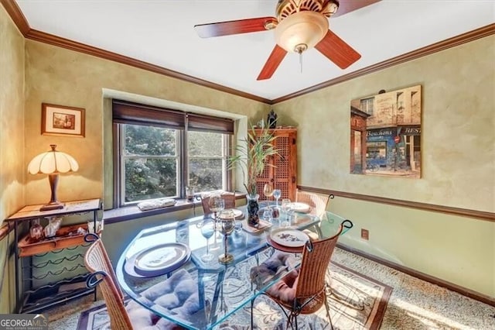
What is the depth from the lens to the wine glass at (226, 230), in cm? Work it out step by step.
Edges: (226, 209), (226, 264)
Physical size across the line of sight ≈ 38.7 cm
Size in the image = 264 − 209 = 55 px
Focal length ≈ 200 px
Distance = focal length × physical size / size in the image = 200 × 38.7 / 55 = 140.7 cm
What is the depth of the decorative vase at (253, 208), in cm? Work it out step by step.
Edges: (252, 194), (253, 227)
Physical size across the line of sight ≈ 31.3 cm
Size in the image = √((253 − 252)² + (227 − 194)²) = 33 px
Distance = focal length × physical size / size in the image = 200 × 31.3 / 33 = 189.7 cm
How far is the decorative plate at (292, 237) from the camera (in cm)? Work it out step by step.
Edges: (269, 235), (308, 240)
Physical size across the line of sight ≈ 32.2 cm
Size in the image = √((308 − 269)² + (240 − 235)²) = 39 px
Distance = focal length × physical size / size in the image = 200 × 32.2 / 39 = 165.1 cm
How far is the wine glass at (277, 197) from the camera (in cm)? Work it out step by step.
Edges: (277, 189), (277, 206)
Physical size across the line of sight ≈ 20.9 cm
Size in the image = 206 − 189 = 17 px
Distance = focal length × physical size / size in the image = 200 × 20.9 / 17 = 245.9 cm
